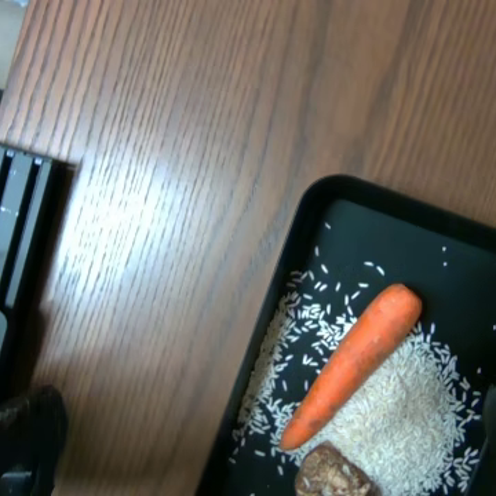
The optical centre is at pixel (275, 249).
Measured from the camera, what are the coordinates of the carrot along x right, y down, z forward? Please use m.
(0.065, 0.049, 0.277)
